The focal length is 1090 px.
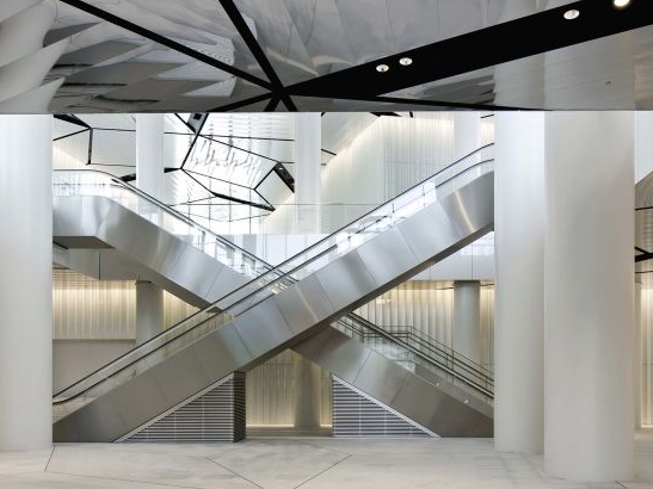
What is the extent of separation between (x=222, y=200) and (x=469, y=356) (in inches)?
635

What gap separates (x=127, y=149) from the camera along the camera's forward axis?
38861mm

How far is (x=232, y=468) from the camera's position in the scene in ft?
49.7

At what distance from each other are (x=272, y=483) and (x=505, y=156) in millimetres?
6943

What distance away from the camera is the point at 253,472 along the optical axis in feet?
47.3

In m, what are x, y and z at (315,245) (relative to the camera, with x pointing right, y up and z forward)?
(-0.21, -0.01, 21.28)

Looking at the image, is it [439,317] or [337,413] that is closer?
[337,413]

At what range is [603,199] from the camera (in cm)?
1253

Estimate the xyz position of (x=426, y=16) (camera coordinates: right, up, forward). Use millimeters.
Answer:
(701, 1597, 7566)

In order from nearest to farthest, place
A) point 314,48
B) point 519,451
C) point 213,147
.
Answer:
point 314,48 < point 519,451 < point 213,147

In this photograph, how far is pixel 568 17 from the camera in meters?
7.51

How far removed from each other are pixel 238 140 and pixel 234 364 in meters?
16.5

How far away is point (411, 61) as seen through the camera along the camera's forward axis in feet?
28.5

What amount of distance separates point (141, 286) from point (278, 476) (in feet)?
54.0

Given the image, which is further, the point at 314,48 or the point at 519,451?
the point at 519,451

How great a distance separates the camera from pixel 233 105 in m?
10.4

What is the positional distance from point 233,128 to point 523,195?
19.4m

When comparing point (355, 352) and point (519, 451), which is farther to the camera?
point (355, 352)

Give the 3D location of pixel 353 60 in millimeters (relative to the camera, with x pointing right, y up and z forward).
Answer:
(220, 1467, 8637)

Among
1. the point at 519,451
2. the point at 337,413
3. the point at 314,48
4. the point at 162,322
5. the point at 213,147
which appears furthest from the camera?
the point at 213,147

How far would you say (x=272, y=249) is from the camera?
28.9 metres

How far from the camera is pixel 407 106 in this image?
10708 millimetres

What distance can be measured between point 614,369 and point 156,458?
749 centimetres
